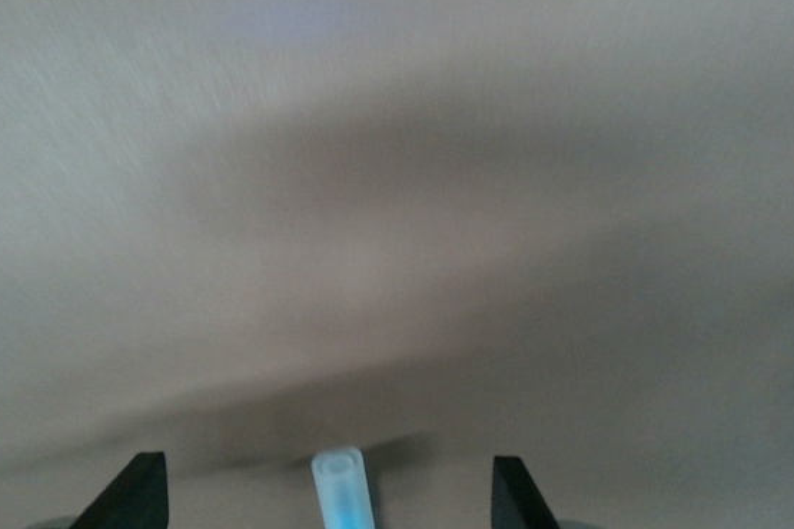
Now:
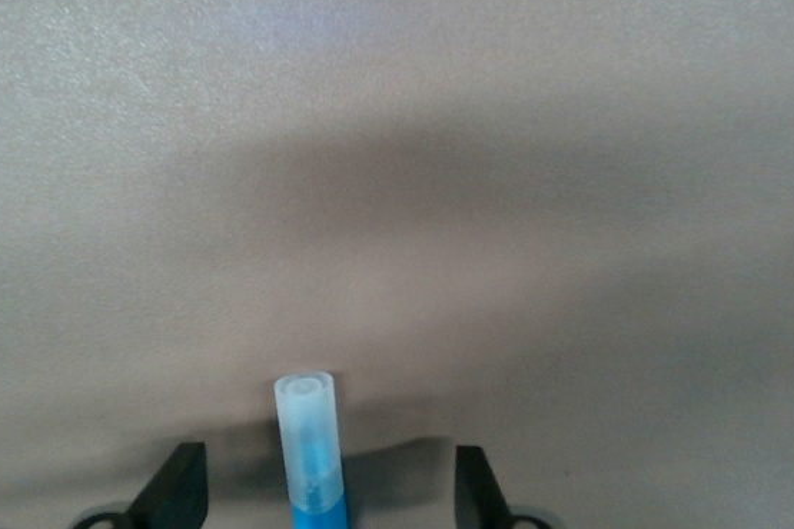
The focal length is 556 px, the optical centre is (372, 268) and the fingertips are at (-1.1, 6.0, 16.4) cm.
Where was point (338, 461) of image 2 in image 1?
[371, 523]
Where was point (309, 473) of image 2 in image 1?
out of view
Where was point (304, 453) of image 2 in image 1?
[342, 523]
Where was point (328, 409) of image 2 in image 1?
[361, 482]
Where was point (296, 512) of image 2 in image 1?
out of view
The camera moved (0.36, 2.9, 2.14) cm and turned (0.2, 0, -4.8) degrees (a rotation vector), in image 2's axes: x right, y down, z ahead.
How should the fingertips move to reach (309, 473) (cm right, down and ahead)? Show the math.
In image 1: out of view, so can't triangulate
Depth ~ 14.7 cm
Right of the camera = (x - centre x) * depth / focal length = (309 - 372) * 14.7 / 556 = -1.7 cm
Down from the camera = (y - centre y) * depth / focal length = (473 - 268) * 14.7 / 556 = 5.4 cm
Offset = (right, down, depth) - fingertips = (-1.7, 5.4, 14.7) - (-1.1, 6.0, 16.4) = (-0.6, -0.6, -1.7) cm
Between the fingers? yes
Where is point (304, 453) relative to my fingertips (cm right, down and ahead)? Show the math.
In image 1: (342, 523)
Lens distortion: small
Corrected for the turn = (342, 523) rotated by (-0.2, 0, 4.8) degrees = (321, 522)
Parallax in y = 522 - 453 = 69 px
Pixels from centre = 522 - 268 = 254 px
Depth = (focal length * move down - pixels from centre * move ahead) / parallax = (556 * 2.9 - 254 * 2.14) / 69 = (1612.4 - 543.56) / 69 = 1068.84 / 69 = 15.5 cm
Right of the camera = (x - centre x) * depth / focal length = (304 - 372) * 15.5 / 556 = -1.9 cm
Down from the camera = (y - centre y) * depth / focal length = (453 - 268) * 15.5 / 556 = 5.2 cm
Offset = (right, down, depth) - fingertips = (-1.9, 5.2, 15.5) - (-1.1, 6.0, 16.4) = (-0.8, -0.8, -0.9) cm
Between the fingers? yes
